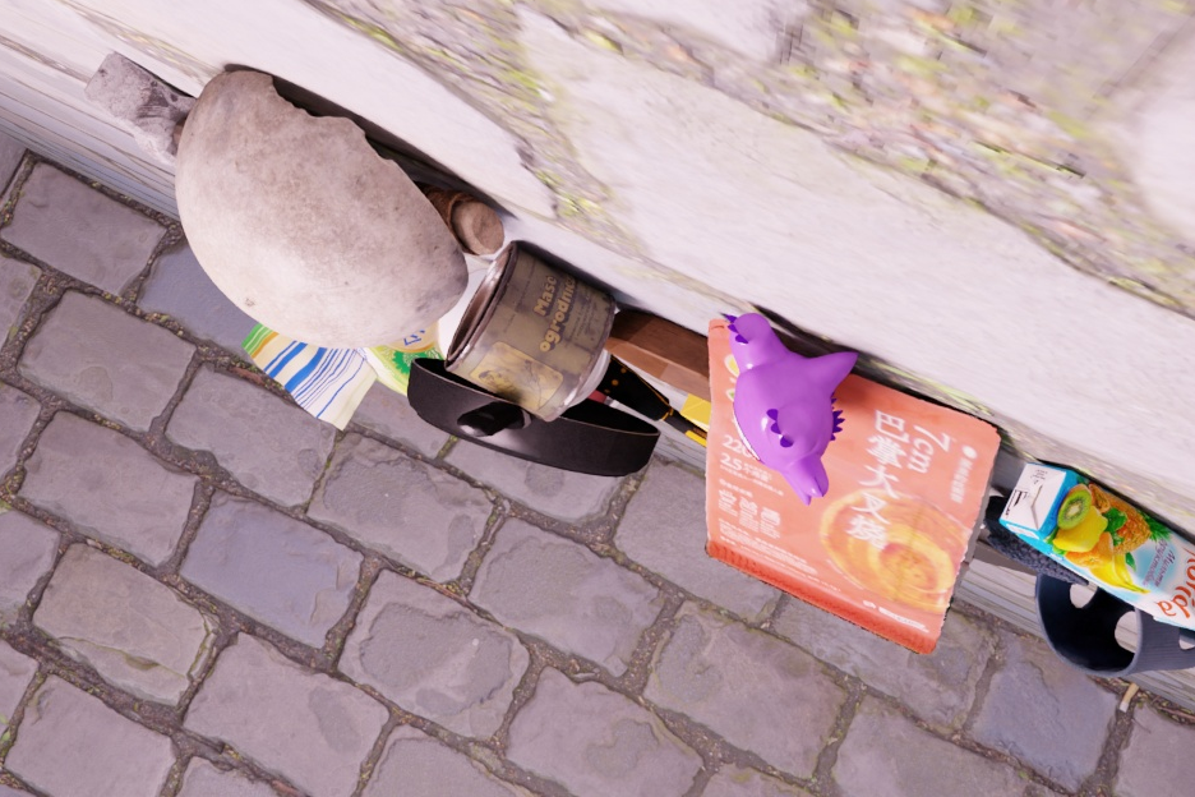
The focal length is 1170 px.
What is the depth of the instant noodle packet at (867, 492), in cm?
68.0
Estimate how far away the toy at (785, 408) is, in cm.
58.0
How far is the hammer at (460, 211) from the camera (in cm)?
71.0
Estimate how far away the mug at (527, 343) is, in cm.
84.2
